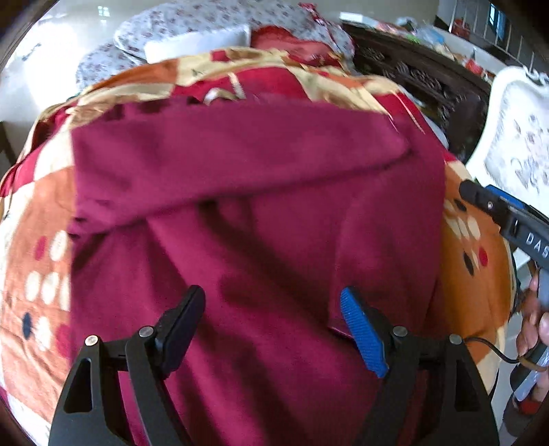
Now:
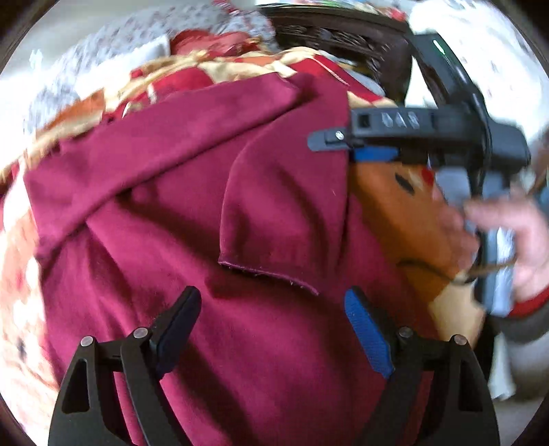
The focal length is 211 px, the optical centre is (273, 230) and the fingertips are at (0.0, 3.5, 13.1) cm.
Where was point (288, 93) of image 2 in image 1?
[399, 144]
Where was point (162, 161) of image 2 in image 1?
[261, 179]
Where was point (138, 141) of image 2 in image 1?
[233, 143]
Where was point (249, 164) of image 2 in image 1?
[367, 220]
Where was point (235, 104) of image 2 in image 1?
[346, 138]
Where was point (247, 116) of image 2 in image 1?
[360, 157]
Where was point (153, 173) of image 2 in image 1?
[248, 191]
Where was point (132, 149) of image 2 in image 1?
[225, 149]
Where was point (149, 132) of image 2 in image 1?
[247, 135]
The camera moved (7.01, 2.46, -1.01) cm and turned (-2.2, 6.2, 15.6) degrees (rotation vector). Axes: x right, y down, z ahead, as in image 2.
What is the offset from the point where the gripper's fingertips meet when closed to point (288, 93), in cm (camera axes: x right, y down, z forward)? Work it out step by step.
Same point in image 1: (399, 144)
Lens distortion: too large to triangulate
Estimated depth ≈ 21.1 cm
Right of the camera ≈ 1.8 cm
Down from the camera ≈ -16.3 cm
Offset = (right, down, depth) - fingertips = (1.8, -16.3, 21.1) - (0.0, 3.5, 13.1) = (1.8, -19.8, 8.0) cm
Would closing now pinch that exact spot? no
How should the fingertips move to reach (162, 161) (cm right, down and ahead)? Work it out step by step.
Same point in image 1: (261, 179)
Lens distortion: too large to triangulate
Estimated depth ≈ 17.4 cm
Right of the camera ≈ -10.6 cm
Down from the camera ≈ -6.6 cm
Offset = (right, down, depth) - fingertips = (-10.6, -6.6, 17.4) - (0.0, 3.5, 13.1) = (-10.6, -10.1, 4.3) cm
Would closing now pinch that exact spot? no
